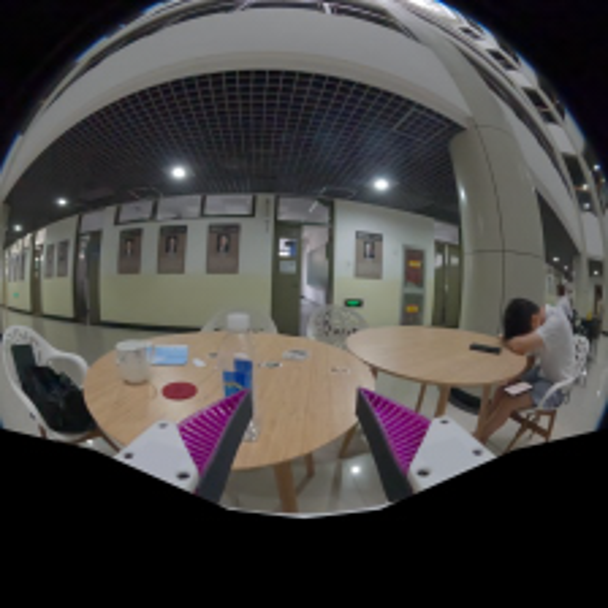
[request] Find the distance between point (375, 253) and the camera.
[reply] 4.72 m
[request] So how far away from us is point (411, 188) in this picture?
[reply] 3.37 m
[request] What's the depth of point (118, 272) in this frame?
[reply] 3.70 m
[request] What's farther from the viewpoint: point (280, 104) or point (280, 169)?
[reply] Point (280, 169)
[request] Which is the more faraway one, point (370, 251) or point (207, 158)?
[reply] Point (370, 251)
